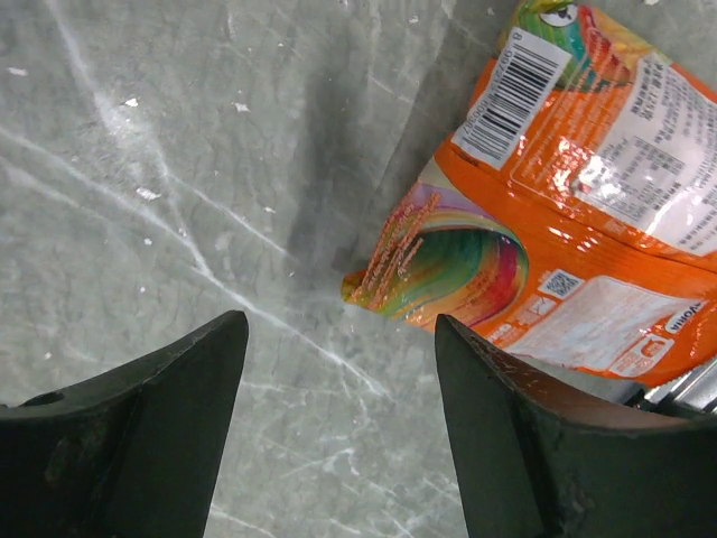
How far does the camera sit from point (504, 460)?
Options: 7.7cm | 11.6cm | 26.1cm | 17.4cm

7.7cm

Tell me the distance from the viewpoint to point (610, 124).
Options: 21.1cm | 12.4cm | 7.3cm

12.4cm

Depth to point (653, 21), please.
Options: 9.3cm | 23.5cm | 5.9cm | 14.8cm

14.8cm

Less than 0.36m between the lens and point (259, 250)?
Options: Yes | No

Yes

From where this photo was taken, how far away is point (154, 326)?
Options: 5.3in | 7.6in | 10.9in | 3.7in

7.6in

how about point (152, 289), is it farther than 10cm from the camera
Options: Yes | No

Yes

